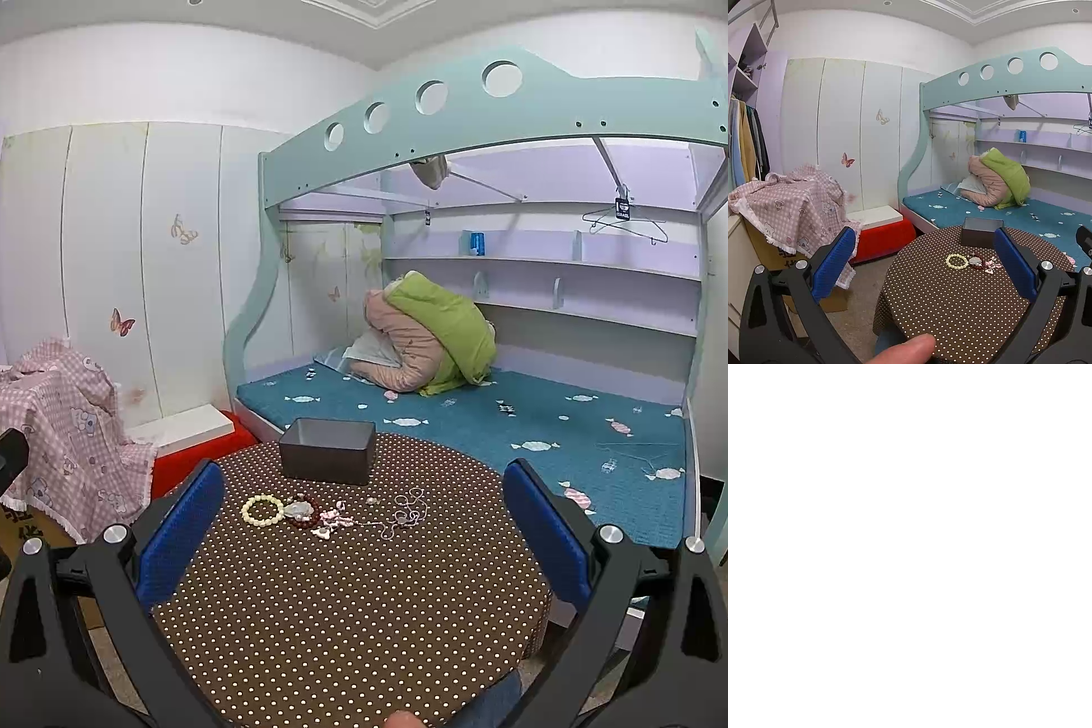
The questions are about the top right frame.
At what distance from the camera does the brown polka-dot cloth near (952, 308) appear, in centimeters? 29.5 cm
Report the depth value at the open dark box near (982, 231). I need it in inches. 19.5 in
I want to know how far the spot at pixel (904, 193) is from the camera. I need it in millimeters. 1815 mm
